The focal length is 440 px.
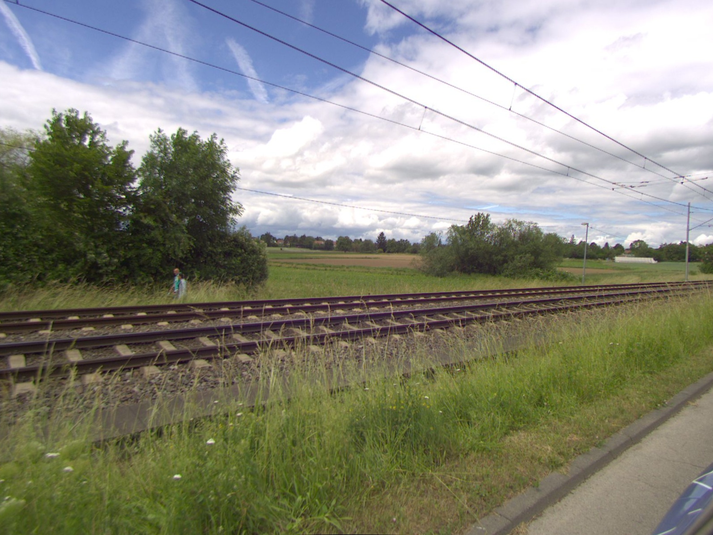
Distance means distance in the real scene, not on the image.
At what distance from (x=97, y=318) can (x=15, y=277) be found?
9184 millimetres

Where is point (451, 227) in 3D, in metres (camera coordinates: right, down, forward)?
(15.17, -6.08, 70.63)

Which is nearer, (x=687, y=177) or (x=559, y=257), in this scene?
(x=687, y=177)

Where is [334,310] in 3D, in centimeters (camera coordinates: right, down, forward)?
(-59, 112, 1191)

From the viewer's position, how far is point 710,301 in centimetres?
981

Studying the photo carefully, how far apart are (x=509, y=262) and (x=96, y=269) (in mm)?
57898

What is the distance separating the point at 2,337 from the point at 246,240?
15632 millimetres

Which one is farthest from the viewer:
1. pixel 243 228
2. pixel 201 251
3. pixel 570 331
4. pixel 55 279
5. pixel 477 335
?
pixel 243 228

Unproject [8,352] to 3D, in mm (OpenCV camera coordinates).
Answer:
(-4786, 1127, 6045)

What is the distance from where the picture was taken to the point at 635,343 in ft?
22.6

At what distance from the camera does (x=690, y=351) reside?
713 centimetres

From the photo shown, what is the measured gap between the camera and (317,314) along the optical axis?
10.8 metres

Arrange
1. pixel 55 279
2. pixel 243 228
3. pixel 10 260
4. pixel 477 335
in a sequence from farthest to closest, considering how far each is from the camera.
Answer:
pixel 243 228 > pixel 55 279 > pixel 10 260 > pixel 477 335

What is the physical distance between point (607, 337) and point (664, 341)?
987 millimetres

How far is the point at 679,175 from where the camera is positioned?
23.5m

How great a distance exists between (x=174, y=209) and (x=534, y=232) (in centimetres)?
5794

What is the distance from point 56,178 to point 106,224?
2389mm

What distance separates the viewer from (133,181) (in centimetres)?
1749

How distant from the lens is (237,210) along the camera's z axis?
2101cm

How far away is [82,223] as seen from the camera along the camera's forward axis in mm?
17057

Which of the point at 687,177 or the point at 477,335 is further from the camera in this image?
the point at 687,177

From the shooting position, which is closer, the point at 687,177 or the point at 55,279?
the point at 55,279

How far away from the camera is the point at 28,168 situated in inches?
722
